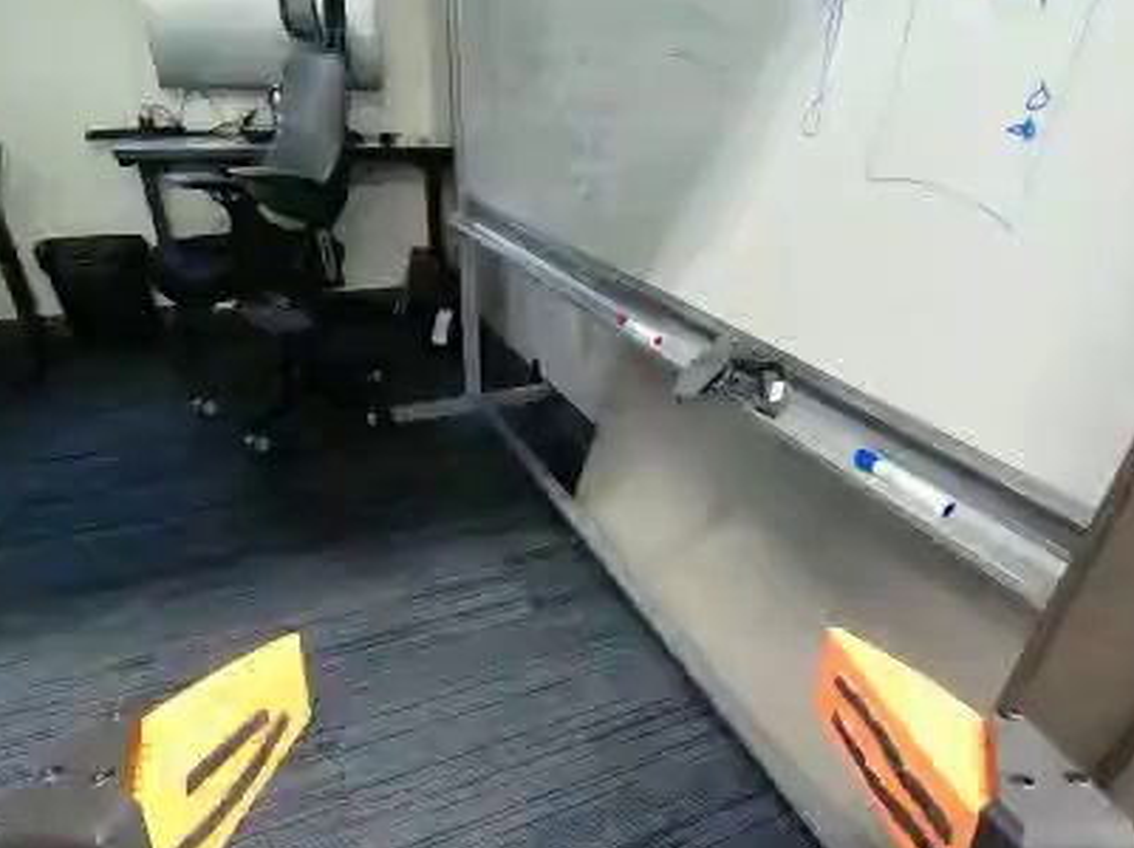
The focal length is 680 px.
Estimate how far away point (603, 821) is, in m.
1.071
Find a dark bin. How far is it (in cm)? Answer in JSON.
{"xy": [94, 272], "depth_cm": 258.7}
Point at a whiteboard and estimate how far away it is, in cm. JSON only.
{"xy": [912, 83], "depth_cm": 62.4}
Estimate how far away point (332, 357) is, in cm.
251.8
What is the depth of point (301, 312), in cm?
207.4
